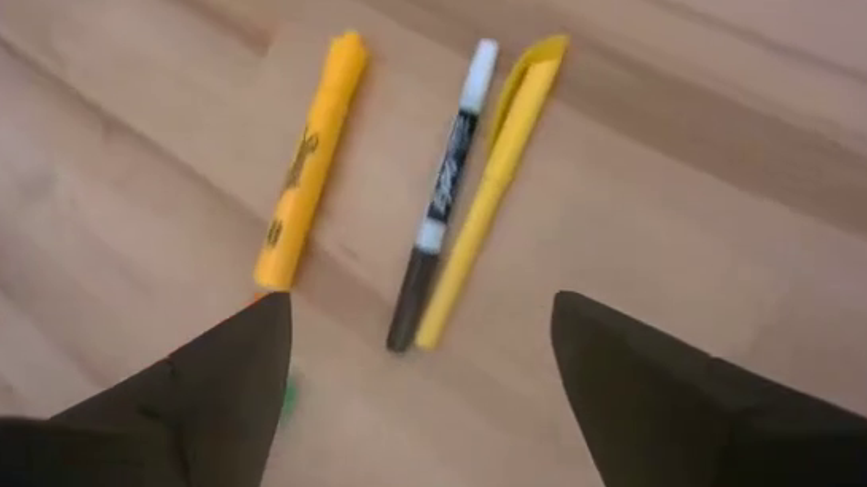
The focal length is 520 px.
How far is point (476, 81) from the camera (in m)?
0.21
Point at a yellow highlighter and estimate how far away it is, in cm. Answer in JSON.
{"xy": [535, 70], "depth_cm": 20.4}
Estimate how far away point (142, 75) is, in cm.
28.8
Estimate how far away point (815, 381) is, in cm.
17.7
